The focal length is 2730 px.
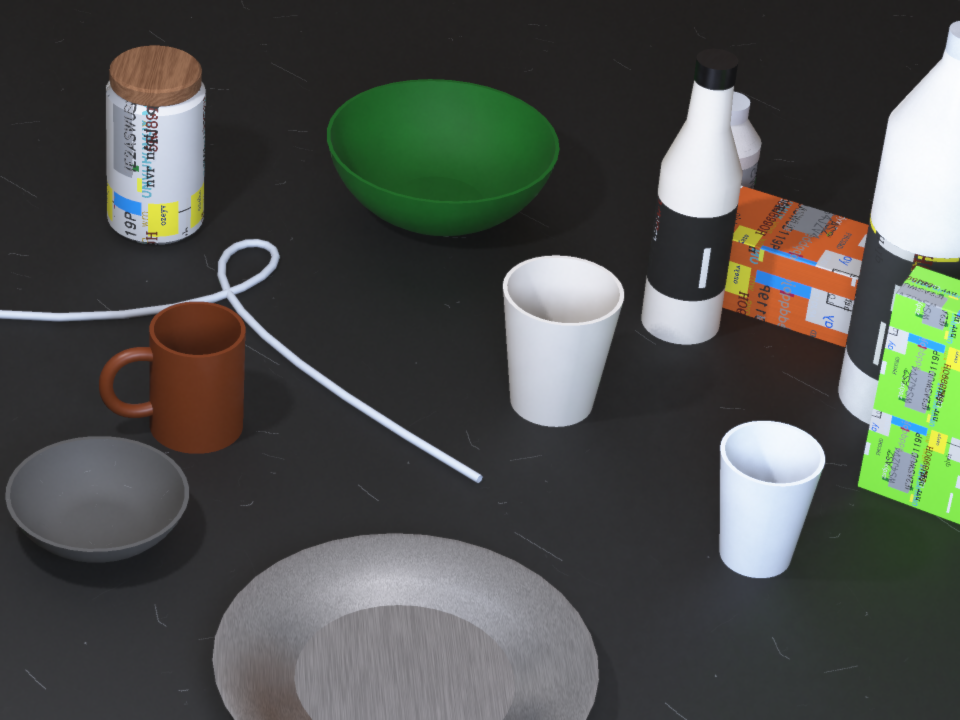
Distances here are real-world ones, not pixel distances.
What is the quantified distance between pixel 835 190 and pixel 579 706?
692 millimetres

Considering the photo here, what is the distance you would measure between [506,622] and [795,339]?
0.415 m

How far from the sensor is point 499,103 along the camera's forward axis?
2.226 meters

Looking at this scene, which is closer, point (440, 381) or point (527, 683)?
point (527, 683)

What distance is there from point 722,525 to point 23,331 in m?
0.546

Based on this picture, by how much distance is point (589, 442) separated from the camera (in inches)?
77.28

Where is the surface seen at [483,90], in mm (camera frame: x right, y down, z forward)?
(3, -220, 2229)

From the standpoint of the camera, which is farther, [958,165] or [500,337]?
[500,337]

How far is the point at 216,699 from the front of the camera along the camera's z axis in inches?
67.86

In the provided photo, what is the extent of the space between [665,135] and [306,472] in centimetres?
55.4

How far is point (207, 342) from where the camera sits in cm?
194.1

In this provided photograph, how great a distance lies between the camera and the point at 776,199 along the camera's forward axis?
212.2 centimetres

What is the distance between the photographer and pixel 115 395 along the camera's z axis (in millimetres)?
1907

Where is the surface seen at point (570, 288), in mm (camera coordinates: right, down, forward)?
(66, -52, 1983)

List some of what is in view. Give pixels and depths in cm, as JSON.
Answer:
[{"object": "cup", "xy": [558, 336], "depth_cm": 191.3}]

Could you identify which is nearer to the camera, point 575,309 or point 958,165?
point 958,165

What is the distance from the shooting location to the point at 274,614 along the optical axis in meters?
1.772

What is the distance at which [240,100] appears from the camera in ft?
7.565
